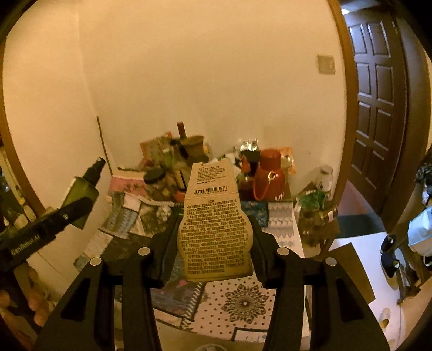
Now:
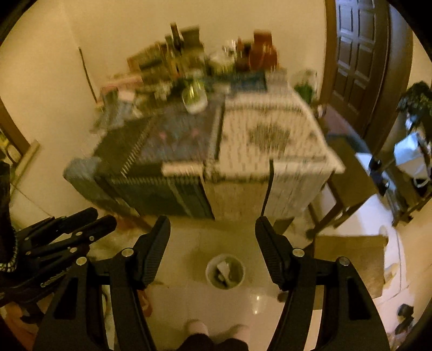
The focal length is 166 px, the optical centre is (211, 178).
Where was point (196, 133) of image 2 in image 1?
[182, 285]
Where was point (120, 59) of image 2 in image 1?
[134, 142]
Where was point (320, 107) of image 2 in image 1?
[331, 212]
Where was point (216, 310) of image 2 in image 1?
out of view
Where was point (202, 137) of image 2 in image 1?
[187, 290]
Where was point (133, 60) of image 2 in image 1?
[146, 145]
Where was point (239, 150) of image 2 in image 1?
[213, 313]
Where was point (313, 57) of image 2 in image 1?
[330, 150]
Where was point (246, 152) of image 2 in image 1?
[218, 316]
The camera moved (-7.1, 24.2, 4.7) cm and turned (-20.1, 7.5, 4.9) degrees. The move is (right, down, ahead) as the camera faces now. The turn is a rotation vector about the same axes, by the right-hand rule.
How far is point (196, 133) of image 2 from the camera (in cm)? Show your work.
Match in image 1: (182, 285)
Lens distortion: too large to triangulate
Estimated depth ≈ 37.2 cm
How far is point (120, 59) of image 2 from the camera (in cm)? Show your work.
Match in image 1: (134, 142)
Lens distortion: too large to triangulate
Estimated depth ≈ 68.3 cm
